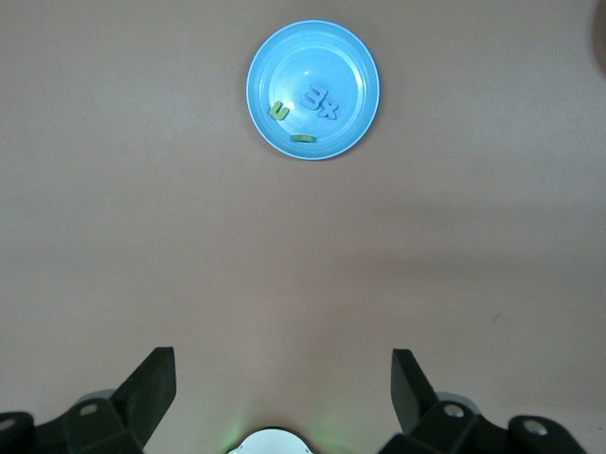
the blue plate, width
about 19.9 centimeters

